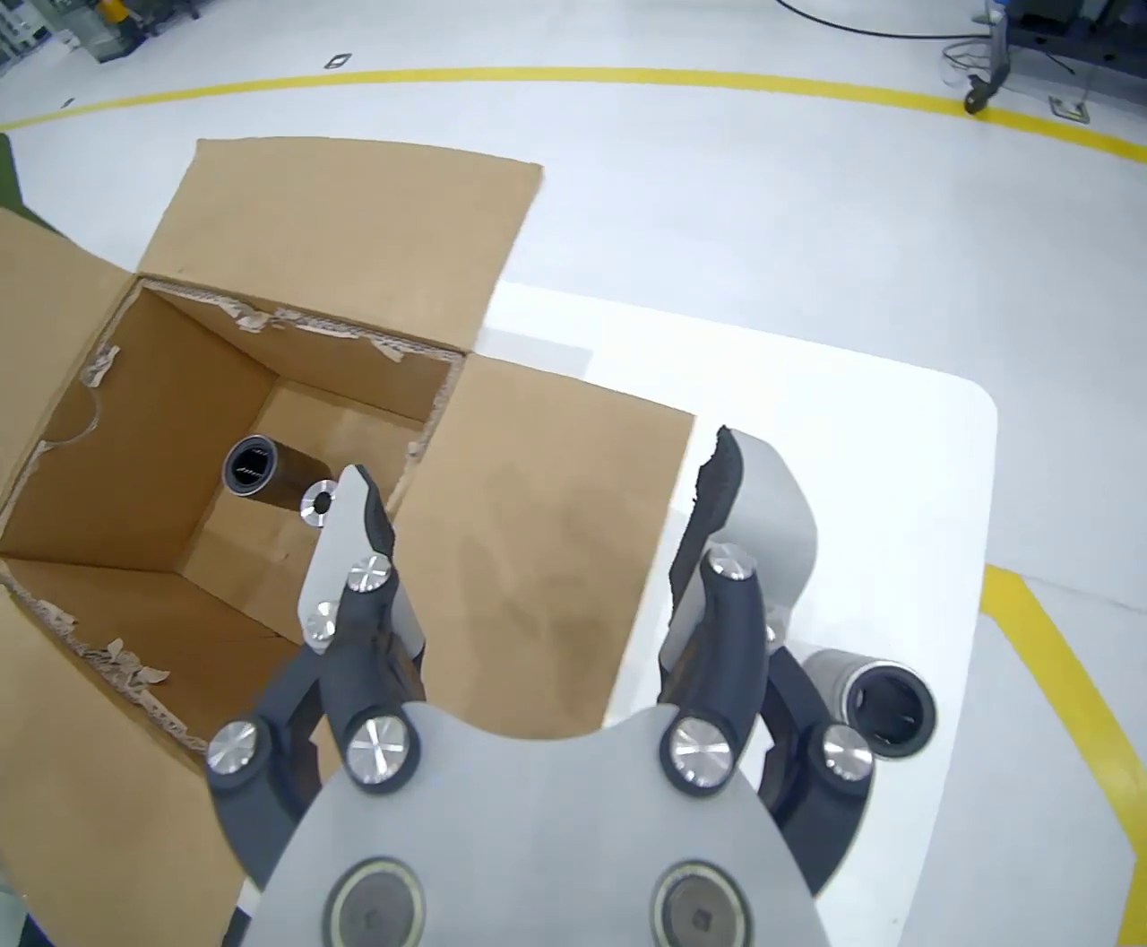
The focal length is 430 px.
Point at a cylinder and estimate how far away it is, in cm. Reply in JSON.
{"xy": [261, 468], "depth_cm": 35.1}
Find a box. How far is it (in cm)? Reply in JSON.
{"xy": [308, 297], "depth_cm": 25.4}
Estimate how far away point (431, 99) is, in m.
1.64
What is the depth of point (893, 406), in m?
0.34
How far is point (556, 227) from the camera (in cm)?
131.9
